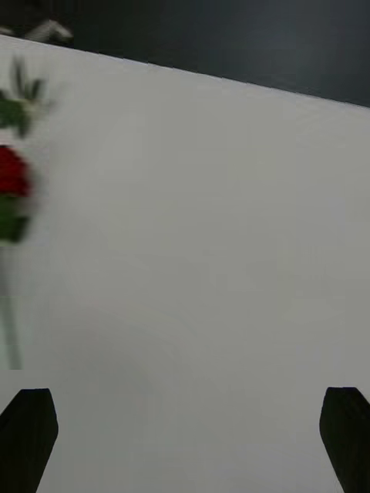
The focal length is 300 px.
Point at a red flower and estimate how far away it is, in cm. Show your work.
Position in the image: (13, 173)
Edges: (15, 152), (15, 195)
Apparent size = 195 − 152 = 43 px
True size ≈ 5.7 cm
Distance from the camera = focal length × true size ÷ apparent size = 300 × 5.7 ÷ 43 = 39.8 cm
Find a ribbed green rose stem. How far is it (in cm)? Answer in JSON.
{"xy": [11, 360], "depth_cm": 40.7}
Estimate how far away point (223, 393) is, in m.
0.318
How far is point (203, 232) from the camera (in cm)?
35.3
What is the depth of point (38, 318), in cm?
40.4
